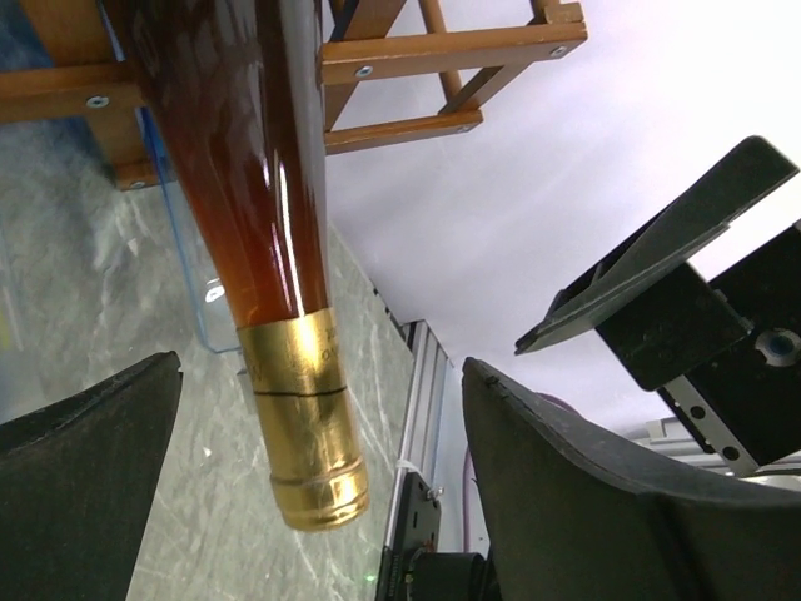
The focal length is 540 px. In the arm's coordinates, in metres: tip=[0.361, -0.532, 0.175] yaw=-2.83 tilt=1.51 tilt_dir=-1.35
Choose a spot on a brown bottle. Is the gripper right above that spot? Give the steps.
Brown bottle: at (223, 55)
Going straight down, the gripper lands at: (305, 371)
Gap right in the image ≈ -0.059 m
Gap up in the image ≈ 0.063 m
Image right, in the arm's axes = (cos(yaw), sin(yaw)) = (cos(-2.83), sin(-2.83)) = (-0.952, -0.307)
Image up, in the arm's axes = (-sin(yaw), cos(yaw)) = (0.307, -0.952)
Move = gap right * image right + gap up * image up = -0.059 * (-0.952, -0.307) + 0.063 * (0.307, -0.952) = (0.076, -0.042) m
Goal = tip + move = (0.361, -0.532) + (0.076, -0.042) = (0.437, -0.574) m
Distance to move = sqrt(0.076^2 + (-0.042)^2) = 0.087 m
Lined up (within 0.02 m)? 0.087 >= 0.02, so no
